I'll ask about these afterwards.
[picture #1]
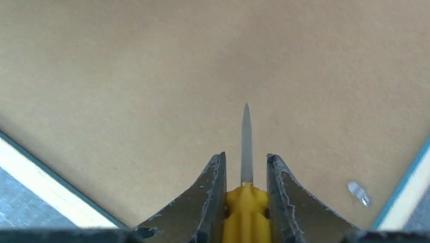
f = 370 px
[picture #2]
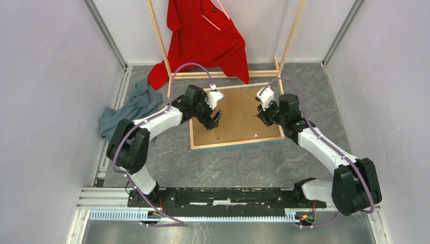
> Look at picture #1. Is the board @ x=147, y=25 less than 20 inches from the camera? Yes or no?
Yes.
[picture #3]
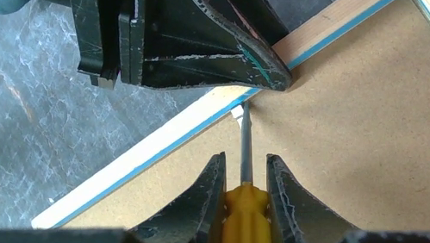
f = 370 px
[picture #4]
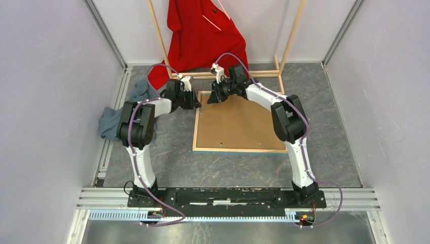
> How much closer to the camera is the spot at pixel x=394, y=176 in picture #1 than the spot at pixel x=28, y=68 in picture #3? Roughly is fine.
4 inches.
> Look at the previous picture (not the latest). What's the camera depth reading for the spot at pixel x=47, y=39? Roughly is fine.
~14 inches.
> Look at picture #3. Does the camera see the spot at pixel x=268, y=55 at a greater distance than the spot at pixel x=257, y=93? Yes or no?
No.
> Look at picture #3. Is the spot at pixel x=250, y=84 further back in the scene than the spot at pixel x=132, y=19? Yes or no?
Yes.
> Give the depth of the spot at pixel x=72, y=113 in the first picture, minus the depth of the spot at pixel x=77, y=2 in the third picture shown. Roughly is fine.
5 inches.
